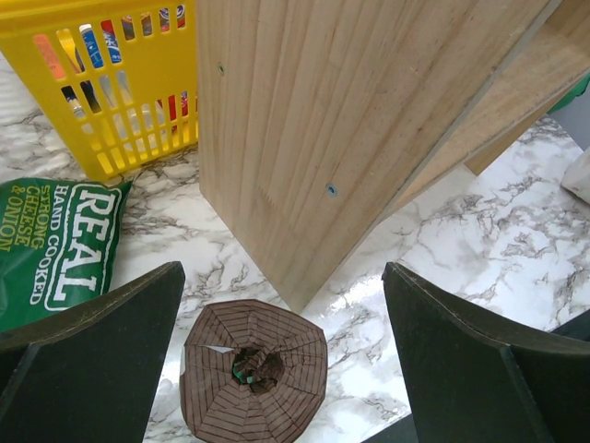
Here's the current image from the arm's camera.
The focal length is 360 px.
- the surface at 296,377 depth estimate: 0.269 meters
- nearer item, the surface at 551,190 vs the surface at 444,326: the surface at 444,326
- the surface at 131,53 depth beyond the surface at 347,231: 0.058 meters
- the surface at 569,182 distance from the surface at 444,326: 0.676 meters
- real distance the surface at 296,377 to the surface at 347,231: 0.117 meters
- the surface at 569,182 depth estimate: 0.605 meters
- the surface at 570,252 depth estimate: 0.545 meters
